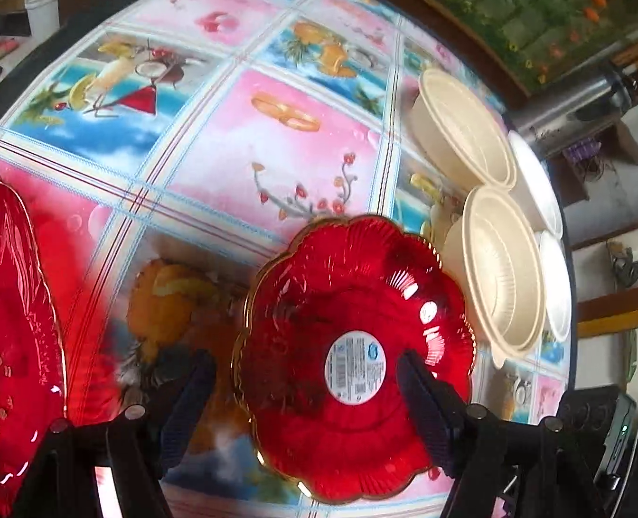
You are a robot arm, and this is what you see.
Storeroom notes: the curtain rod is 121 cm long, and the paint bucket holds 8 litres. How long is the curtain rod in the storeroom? The curtain rod is 121 cm long.
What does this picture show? It shows red gold-edged dishes and pale bowls on a brightly patterned tablecloth, seen from above a black gripper.
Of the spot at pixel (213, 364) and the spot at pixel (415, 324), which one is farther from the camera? spot at pixel (415, 324)
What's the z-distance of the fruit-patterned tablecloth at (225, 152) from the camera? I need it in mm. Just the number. 161
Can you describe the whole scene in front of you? A table is covered with a colourful cloth printed with fruit and drinks in square panels. Two red, gold-rimmed dishes sit near my black gripper fingers, with cream and white bowls along the right side. A shiny metal container stands near the table's far edge.
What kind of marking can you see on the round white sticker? The sticker has a printed barcode and a small blue logo.
